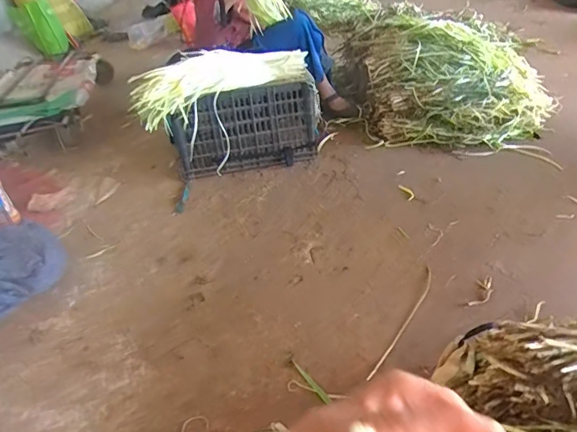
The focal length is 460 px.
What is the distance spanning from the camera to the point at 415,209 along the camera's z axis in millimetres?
1389

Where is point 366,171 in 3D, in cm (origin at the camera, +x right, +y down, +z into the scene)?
(27.3, -15.7, 162.5)

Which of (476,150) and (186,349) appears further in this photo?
(476,150)

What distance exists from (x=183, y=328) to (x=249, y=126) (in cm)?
80.2

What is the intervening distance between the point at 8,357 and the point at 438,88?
1665 mm

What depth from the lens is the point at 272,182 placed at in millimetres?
1584

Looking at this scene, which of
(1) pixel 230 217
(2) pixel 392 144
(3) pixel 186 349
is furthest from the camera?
(2) pixel 392 144

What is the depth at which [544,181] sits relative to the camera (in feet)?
4.717

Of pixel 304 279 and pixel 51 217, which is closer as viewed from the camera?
pixel 304 279

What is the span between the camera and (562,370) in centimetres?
52.8

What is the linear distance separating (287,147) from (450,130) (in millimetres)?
609

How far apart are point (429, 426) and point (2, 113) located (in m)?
2.027

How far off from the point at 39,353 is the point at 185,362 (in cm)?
36.2

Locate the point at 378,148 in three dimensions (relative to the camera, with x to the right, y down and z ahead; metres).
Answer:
(0.342, -0.254, 1.749)

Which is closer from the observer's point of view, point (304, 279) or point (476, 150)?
point (304, 279)

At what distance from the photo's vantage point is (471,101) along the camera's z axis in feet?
5.800

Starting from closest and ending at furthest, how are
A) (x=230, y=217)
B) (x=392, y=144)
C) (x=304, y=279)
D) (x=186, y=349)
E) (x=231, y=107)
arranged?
(x=186, y=349) < (x=304, y=279) < (x=230, y=217) < (x=231, y=107) < (x=392, y=144)

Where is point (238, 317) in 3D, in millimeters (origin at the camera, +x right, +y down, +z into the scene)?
(-119, 241, 1095)

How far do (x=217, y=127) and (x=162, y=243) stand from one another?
0.478 metres

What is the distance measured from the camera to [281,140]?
167.3 centimetres

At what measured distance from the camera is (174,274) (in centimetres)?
125.1

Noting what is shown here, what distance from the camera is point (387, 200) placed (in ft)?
4.752

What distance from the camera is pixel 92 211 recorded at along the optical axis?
1589 millimetres
